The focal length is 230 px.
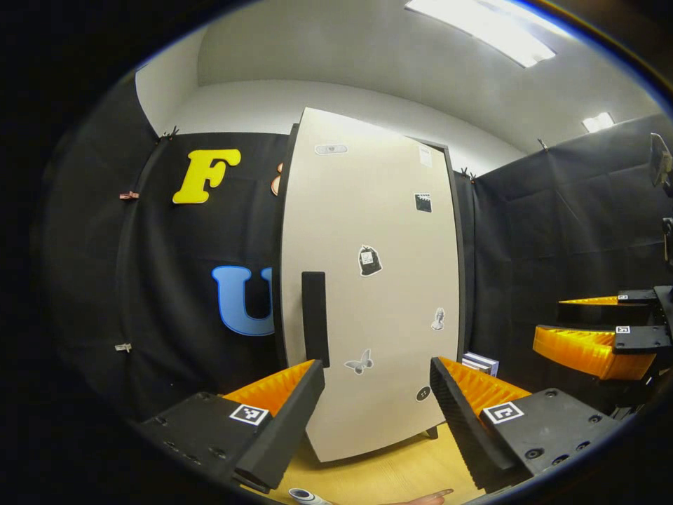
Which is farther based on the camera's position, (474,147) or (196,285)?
(474,147)

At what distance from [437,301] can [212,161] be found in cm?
111.4

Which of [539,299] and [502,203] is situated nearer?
[539,299]

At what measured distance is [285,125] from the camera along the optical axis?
1060mm

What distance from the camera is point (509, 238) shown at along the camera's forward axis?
1076 millimetres

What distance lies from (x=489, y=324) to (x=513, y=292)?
280 millimetres

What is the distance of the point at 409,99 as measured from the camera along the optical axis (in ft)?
4.50

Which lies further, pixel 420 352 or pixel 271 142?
pixel 271 142

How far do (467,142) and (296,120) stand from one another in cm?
130.5

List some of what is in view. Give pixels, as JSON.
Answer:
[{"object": "small striped box", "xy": [480, 364]}, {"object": "black vertical handle", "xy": [315, 319]}]

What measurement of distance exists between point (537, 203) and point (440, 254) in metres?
1.10

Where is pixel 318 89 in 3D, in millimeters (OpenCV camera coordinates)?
(-191, -1275, 1167)

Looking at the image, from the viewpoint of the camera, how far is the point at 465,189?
4.253ft

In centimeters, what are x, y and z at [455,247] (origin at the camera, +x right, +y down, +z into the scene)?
(25.4, -1.2, 43.4)

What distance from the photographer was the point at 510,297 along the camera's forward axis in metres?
1.01

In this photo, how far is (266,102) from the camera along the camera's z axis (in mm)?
1066

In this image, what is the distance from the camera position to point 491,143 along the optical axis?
141.2 centimetres

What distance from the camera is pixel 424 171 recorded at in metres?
0.44
